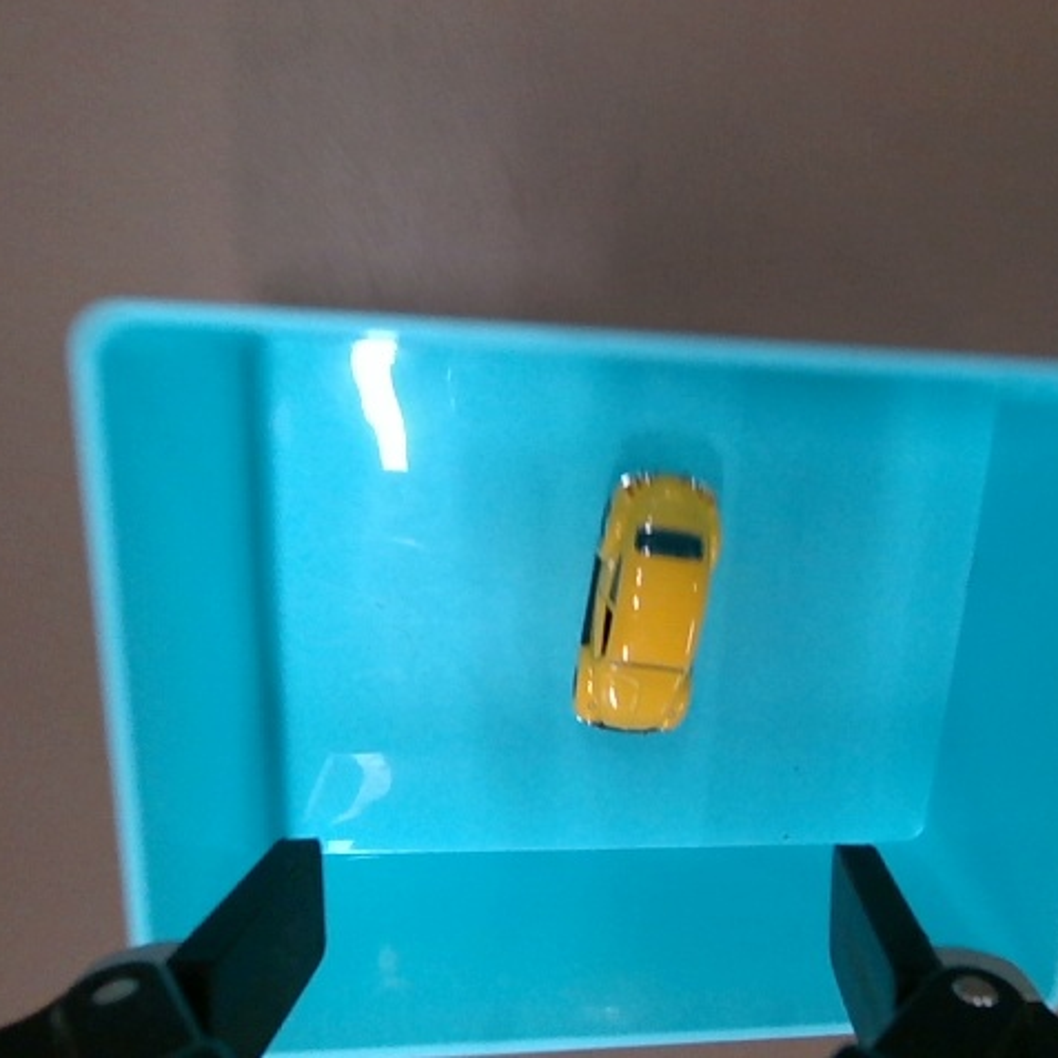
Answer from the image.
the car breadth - 3.7 cm.
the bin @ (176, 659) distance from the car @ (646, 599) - 14.0 cm.
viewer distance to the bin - 24.4 cm.
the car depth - 27.9 cm.
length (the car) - 9.0 cm.
